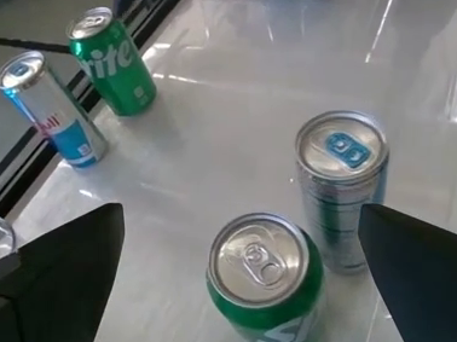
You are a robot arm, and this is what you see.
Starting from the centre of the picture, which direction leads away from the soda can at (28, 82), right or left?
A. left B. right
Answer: B
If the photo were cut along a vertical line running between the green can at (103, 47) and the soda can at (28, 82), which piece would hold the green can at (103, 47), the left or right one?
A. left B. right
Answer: B
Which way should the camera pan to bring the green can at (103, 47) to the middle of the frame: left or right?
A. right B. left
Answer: B
